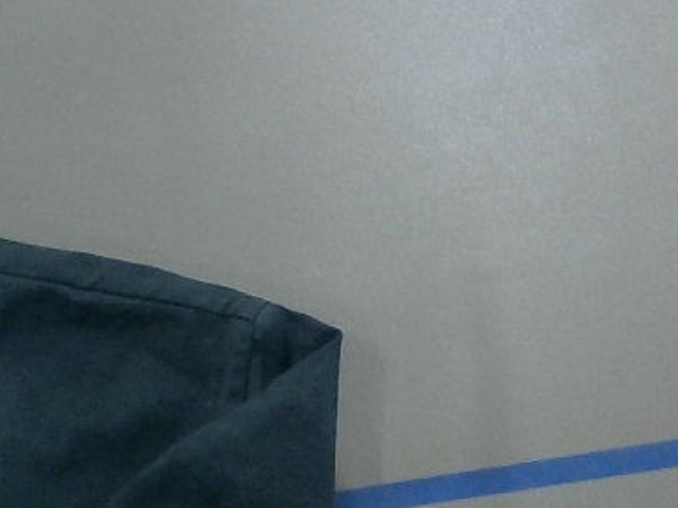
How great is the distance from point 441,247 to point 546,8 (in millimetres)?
113

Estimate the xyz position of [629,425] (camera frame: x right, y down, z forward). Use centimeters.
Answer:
(11.0, 6.5, 30.9)

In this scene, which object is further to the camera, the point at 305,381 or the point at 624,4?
the point at 624,4

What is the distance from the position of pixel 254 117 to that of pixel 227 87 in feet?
0.057

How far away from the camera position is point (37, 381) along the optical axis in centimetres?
32.7

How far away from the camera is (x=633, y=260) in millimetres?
324

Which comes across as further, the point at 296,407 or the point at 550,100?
the point at 550,100

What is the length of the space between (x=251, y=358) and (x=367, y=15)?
0.499 feet

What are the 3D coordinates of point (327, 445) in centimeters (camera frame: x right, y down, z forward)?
(-0.4, 7.0, 30.7)

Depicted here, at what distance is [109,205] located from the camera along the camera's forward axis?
34.5 cm

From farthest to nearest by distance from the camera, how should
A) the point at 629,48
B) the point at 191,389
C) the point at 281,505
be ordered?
the point at 629,48 > the point at 191,389 > the point at 281,505

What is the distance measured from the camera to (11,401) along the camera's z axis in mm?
326

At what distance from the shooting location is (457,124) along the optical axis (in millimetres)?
342

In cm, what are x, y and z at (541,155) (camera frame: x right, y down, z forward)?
(8.2, -4.0, 33.7)

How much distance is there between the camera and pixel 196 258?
338 mm

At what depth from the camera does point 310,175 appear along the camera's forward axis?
0.342m

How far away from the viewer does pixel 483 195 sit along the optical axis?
335 millimetres

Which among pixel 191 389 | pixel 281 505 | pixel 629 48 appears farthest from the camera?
pixel 629 48

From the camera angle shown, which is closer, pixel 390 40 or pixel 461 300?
pixel 461 300

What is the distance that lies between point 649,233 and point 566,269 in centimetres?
3.6

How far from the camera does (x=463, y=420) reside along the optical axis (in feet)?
1.033

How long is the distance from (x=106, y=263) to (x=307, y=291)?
0.080m

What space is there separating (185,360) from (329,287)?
0.062 metres
